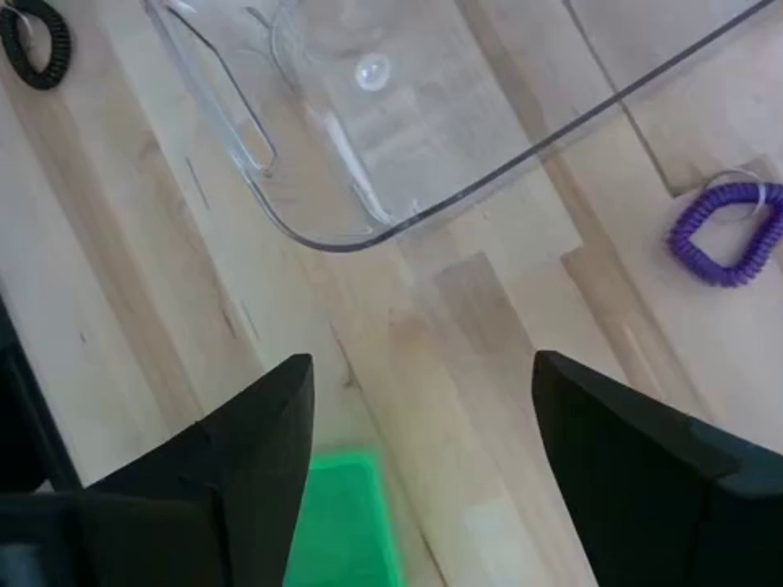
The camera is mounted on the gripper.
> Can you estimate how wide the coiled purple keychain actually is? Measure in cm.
3.8
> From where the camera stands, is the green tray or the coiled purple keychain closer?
coiled purple keychain
